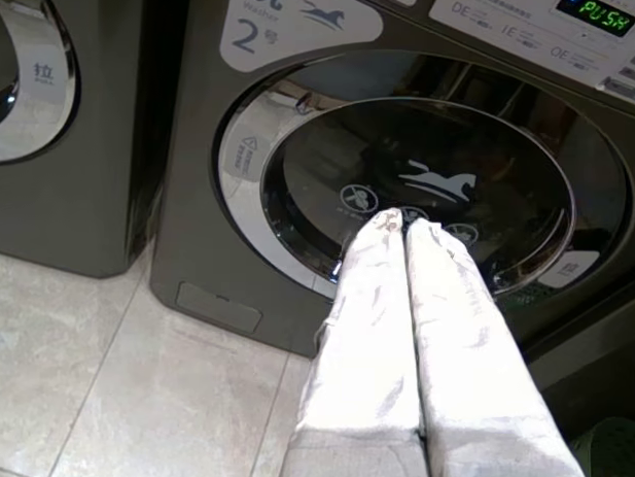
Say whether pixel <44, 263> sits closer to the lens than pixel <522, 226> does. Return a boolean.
False

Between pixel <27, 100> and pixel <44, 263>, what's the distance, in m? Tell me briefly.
~0.48 m

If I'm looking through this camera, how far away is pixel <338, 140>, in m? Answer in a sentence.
Pixel <338, 140> sits about 0.85 m away.

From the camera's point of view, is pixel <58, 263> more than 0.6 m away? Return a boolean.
True

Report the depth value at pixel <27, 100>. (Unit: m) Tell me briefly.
Looks like 0.92 m.

